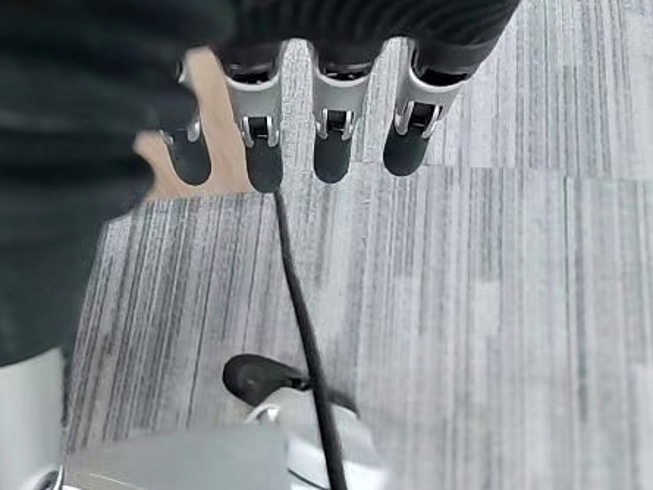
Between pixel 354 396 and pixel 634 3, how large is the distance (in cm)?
71.5

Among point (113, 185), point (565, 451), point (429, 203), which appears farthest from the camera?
point (429, 203)

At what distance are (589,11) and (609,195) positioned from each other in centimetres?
29.8

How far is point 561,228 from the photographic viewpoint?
677 mm

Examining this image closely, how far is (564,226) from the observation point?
2.224 ft

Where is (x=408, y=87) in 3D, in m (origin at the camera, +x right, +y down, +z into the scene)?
(0.024, -0.048, 0.153)

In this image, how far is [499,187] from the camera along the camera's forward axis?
695 millimetres

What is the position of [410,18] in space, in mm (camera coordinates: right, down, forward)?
(13, -37, 83)

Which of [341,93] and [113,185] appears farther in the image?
[341,93]

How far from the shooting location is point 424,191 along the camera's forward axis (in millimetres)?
688

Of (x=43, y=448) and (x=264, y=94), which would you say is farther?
(x=264, y=94)

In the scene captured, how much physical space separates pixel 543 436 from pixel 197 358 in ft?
1.414

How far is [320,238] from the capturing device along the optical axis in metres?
0.657

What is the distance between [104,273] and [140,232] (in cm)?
7.7

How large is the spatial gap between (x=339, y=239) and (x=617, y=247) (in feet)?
1.148

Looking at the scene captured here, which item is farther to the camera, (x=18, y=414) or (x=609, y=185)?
(x=609, y=185)

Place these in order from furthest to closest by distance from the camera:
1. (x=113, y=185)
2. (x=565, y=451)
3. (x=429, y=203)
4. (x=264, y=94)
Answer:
(x=429, y=203), (x=565, y=451), (x=264, y=94), (x=113, y=185)

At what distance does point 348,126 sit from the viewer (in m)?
0.171

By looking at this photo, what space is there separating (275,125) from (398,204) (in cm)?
53.8

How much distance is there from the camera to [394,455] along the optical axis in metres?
0.569

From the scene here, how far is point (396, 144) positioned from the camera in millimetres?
185

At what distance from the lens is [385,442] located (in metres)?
0.573

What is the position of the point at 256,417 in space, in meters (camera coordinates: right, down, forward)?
(-0.045, 0.112, 0.290)
